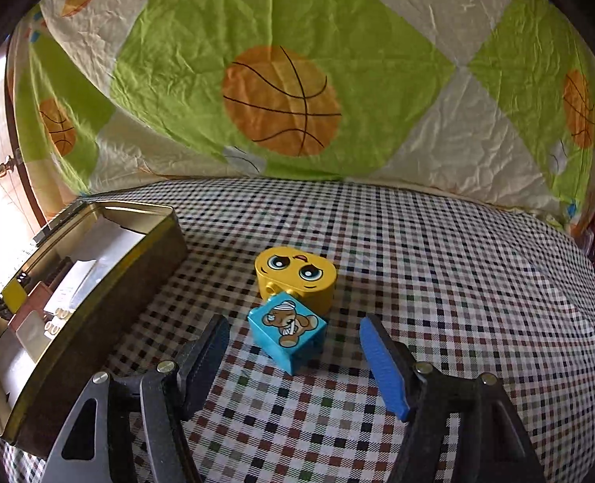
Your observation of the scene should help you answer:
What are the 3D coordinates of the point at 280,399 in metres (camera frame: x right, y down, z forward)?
(-0.010, 0.096, 0.124)

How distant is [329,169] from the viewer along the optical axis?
332mm

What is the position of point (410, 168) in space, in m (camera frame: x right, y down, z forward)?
(0.160, -0.106, 0.306)

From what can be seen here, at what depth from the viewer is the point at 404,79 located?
22.9cm

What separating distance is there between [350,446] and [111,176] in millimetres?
561

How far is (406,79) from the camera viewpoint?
9.00 inches

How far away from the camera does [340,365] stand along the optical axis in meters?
0.142

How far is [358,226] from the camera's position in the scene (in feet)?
0.877

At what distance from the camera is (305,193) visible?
1.095ft

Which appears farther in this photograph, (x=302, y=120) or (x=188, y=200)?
(x=188, y=200)

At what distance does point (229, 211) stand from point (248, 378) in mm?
217

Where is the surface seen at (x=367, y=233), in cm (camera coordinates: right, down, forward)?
(7.7, -0.9, 25.7)

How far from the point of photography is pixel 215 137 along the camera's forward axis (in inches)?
12.55

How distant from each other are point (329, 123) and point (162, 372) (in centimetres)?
30.6

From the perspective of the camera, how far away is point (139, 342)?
0.489 ft

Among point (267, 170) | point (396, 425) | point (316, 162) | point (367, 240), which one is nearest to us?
point (396, 425)

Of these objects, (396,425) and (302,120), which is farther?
(302,120)

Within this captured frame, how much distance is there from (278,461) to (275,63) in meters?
0.374

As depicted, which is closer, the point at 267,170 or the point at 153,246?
the point at 153,246

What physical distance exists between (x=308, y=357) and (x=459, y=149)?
1.081ft

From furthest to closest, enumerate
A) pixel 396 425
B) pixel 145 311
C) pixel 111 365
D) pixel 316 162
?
pixel 316 162 → pixel 145 311 → pixel 111 365 → pixel 396 425

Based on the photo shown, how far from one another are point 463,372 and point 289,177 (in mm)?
335

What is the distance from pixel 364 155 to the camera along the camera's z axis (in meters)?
0.304
